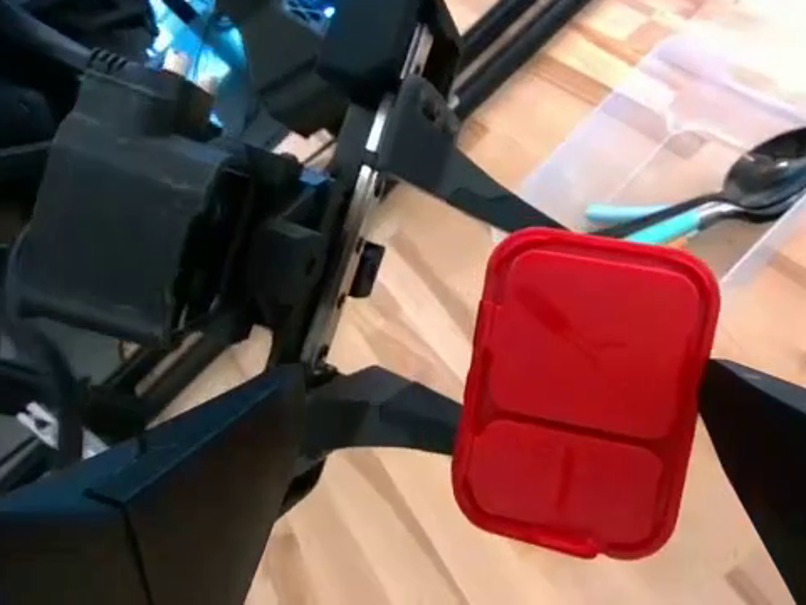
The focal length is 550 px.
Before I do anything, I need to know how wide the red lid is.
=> approximately 5 centimetres
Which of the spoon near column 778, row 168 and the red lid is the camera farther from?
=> the spoon
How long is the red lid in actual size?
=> approximately 6 centimetres
